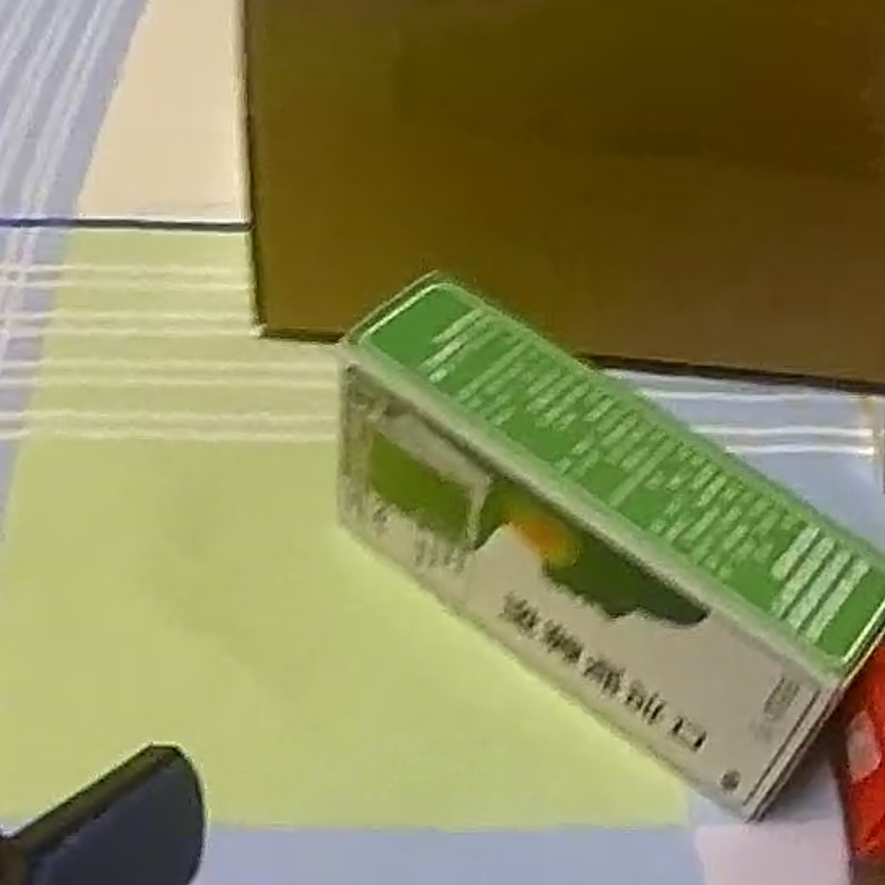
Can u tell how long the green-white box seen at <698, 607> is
That's around 11.1 cm.
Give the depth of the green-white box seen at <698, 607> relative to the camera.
Depth: 20.9 cm.
